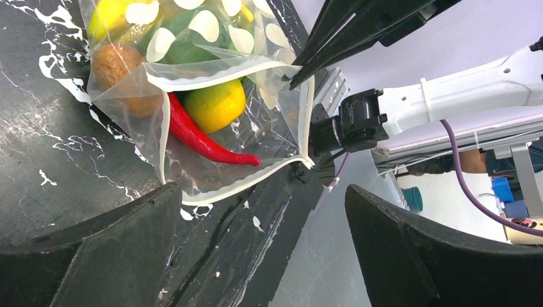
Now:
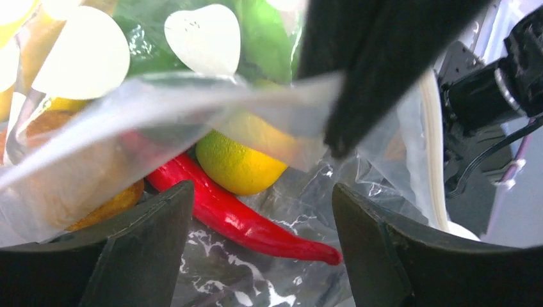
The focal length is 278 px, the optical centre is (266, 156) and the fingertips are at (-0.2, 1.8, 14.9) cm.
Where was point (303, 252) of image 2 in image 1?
[240, 159]
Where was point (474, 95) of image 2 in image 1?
[322, 131]
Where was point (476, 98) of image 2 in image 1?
[322, 133]
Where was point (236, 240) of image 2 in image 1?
[201, 153]
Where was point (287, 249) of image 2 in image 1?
[230, 158]
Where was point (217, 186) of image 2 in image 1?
[194, 122]
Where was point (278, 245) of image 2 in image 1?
[225, 156]
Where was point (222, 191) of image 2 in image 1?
[196, 125]
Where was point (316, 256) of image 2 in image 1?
[246, 161]
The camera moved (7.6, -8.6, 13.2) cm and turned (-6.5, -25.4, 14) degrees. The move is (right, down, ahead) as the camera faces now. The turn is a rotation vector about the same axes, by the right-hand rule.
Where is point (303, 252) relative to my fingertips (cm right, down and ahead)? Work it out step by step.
Same point in image 1: (240, 159)
Lens distortion: small
With the camera's turn undone = (240, 159) rotated by (6.5, 25.4, -14) degrees = (364, 117)
Shift in y = 117 - 252 = -135 px
Pixels from centre = 117 - 156 = -39 px
Depth = (focal length * move down - pixels from centre * move ahead) / shift = (278 * (-8.6) - (-39) * 13.2) / (-135) = (-2390.8 - (-514.8)) / (-135) = -1876 / (-135) = 13.9 cm
Right of the camera = (x - centre x) * depth / focal length = (303 - 266) * 13.9 / 278 = 1.9 cm
Down from the camera = (y - centre y) * depth / focal length = (252 - 156) * 13.9 / 278 = 4.8 cm
From the fingertips = (right, down, depth) - fingertips = (1.9, 4.8, 13.9) - (-0.2, 1.8, 14.9) = (2.1, 3.0, -1.0) cm
Between the fingers? maybe
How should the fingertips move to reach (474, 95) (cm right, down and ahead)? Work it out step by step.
Same point in image 1: (322, 131)
Lens distortion: small
With the camera's turn undone = (322, 131) rotated by (6.5, 25.4, -14) degrees = (461, 56)
Shift in y = 56 - 95 = -39 px
Pixels from centre = 56 - 156 = -100 px
Depth = (focal length * move down - pixels from centre * move ahead) / shift = (278 * (-8.6) - (-100) * 13.2) / (-39) = (-2390.8 - (-1320)) / (-39) = -1070.8 / (-39) = 27.5 cm
Right of the camera ~ 21.0 cm
Down from the camera ~ -6.1 cm
From the fingertips = (right, down, depth) - fingertips = (21.0, -6.1, 27.5) - (-0.2, 1.8, 14.9) = (21.2, -7.9, 12.6) cm
Between the fingers? no
